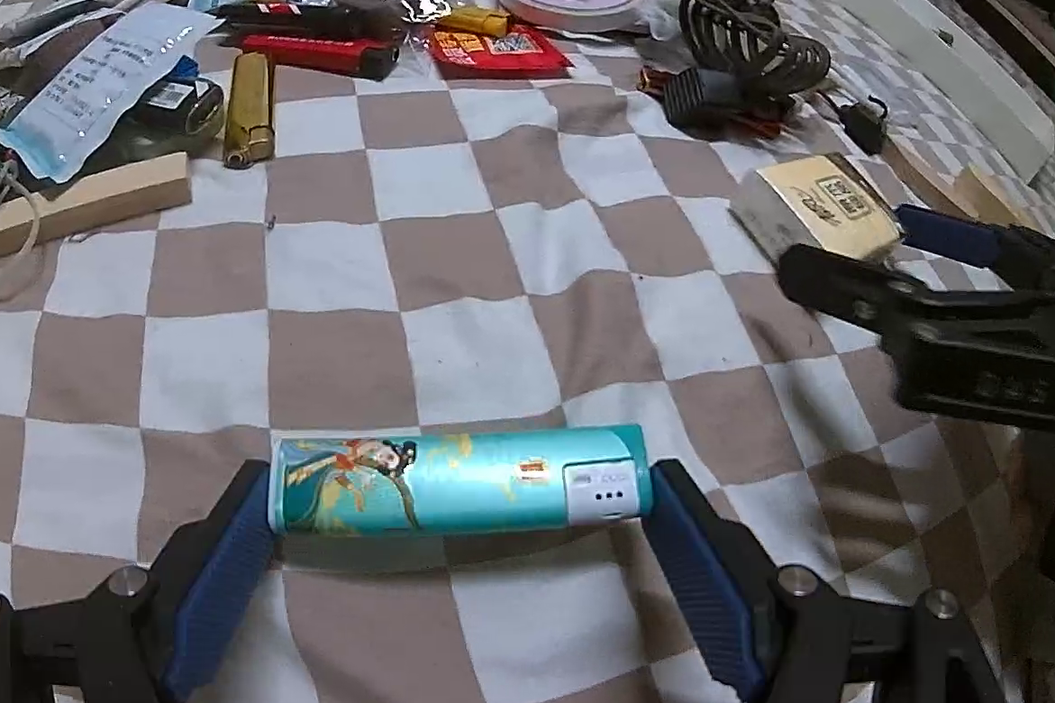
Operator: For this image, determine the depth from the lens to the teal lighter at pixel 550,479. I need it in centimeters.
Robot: Roughly 10.8 cm
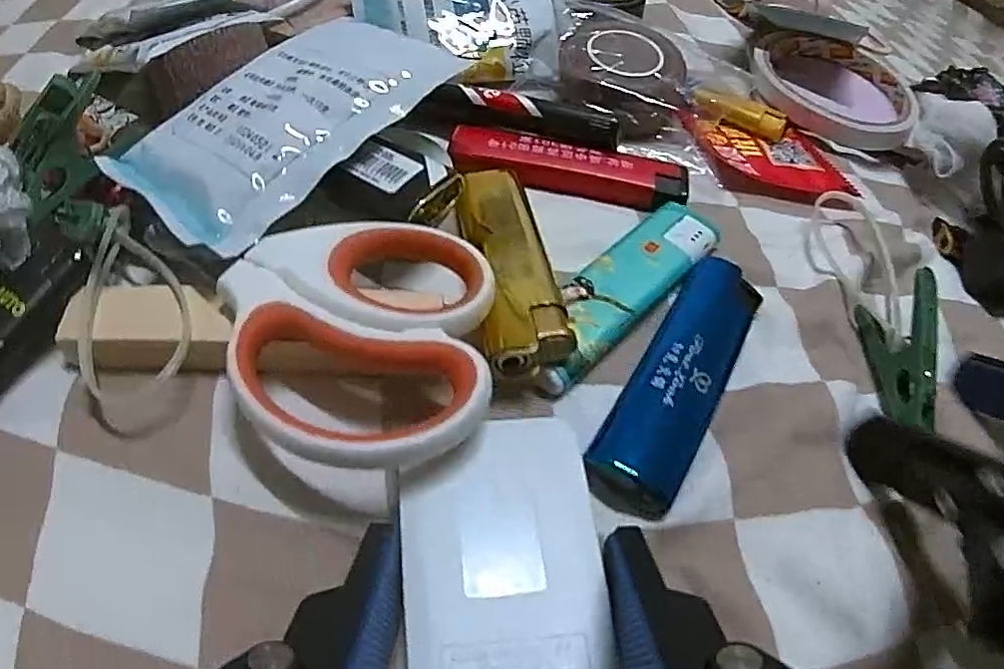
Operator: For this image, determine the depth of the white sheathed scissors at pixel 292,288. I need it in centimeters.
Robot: Roughly 12.9 cm
